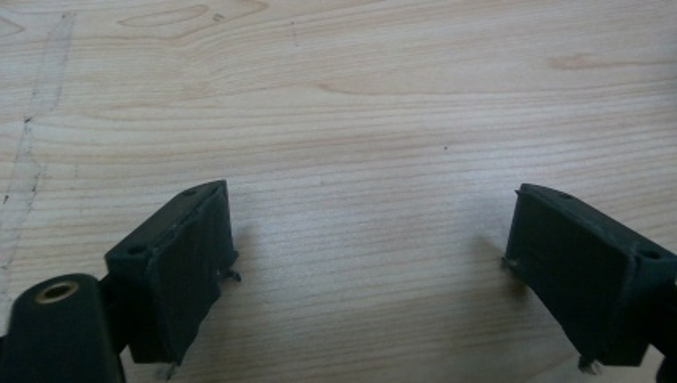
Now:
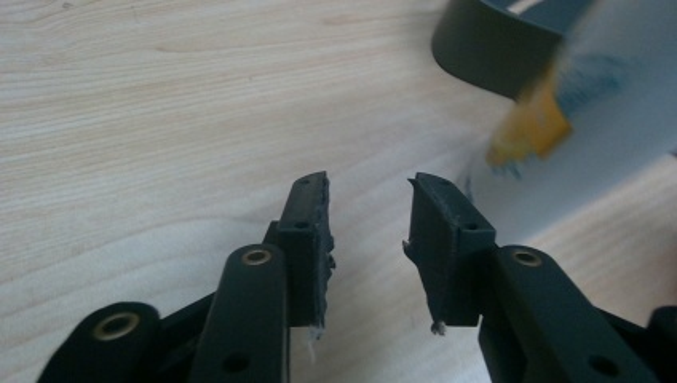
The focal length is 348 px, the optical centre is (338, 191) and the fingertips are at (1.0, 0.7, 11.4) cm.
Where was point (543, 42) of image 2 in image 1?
out of view
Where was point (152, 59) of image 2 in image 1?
[312, 102]
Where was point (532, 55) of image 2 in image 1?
out of view
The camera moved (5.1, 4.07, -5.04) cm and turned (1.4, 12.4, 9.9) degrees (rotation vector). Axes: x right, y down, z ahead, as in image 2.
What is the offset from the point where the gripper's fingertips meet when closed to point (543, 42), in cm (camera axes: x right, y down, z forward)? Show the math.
In image 1: out of view, so can't triangulate
Estimated depth ≈ 16.1 cm
Right of the camera ≈ 9.6 cm
Down from the camera ≈ -7.0 cm
Offset = (right, down, depth) - fingertips = (9.6, -7.0, 16.1) - (1.0, 0.7, 11.4) = (8.6, -7.7, 4.7) cm
Between the fingers? no
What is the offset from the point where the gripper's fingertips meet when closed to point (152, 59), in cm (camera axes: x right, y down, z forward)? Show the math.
In image 1: (312, 102)
Lens distortion: small
With the camera's turn undone = (312, 102) rotated by (-1.4, -12.4, -9.9) degrees = (219, 120)
Disparity in x = 219 - 152 = 67 px
Pixels from centre = 219 - 338 = -119 px
Depth = (focal length × move right - pixels from centre × move ahead) / disparity = (348 × 5.1 - (-119) × (-5.04)) / 67 = (1774.8 - 599.76) / 67 = 1175.04 / 67 = 17.5 cm
Right of the camera ≈ -9.5 cm
Down from the camera ≈ -6.7 cm
Offset = (right, down, depth) - fingertips = (-9.5, -6.7, 17.5) - (1.0, 0.7, 11.4) = (-10.5, -7.4, 6.1) cm
Between the fingers? no
